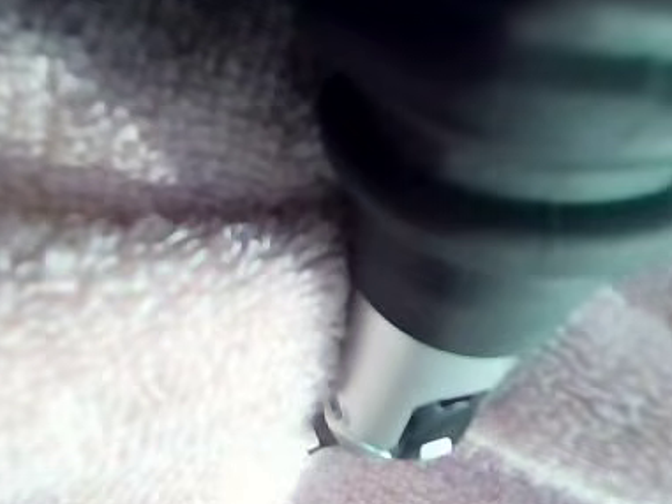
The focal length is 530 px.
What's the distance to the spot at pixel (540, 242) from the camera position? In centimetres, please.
Roughly 8 centimetres.
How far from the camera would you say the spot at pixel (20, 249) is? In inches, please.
Roughly 3 inches.
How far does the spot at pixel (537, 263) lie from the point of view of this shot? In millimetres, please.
Roughly 82 millimetres.
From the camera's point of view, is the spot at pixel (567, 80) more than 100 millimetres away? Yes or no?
No.
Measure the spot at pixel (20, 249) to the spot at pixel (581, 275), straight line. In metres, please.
Roughly 0.09 metres.
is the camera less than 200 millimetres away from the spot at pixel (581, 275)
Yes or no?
Yes.
